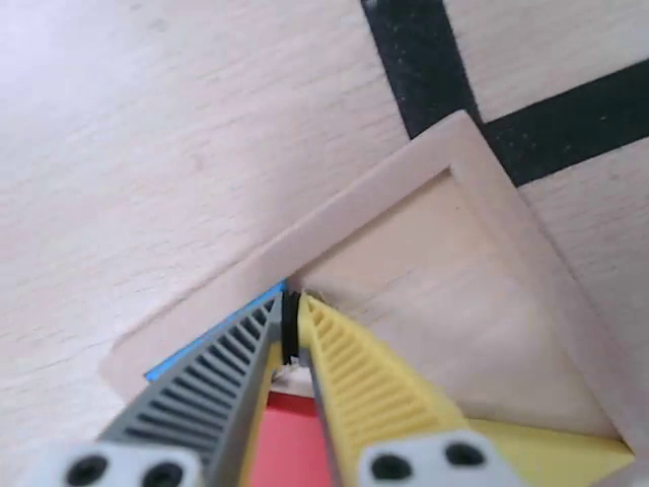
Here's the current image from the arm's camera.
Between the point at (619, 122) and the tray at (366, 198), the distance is 6.7 centimeters.
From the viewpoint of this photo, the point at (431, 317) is 13.2 centimeters away.
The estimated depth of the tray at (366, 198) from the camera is 12.3 centimeters.
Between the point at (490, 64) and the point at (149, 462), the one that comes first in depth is the point at (149, 462).
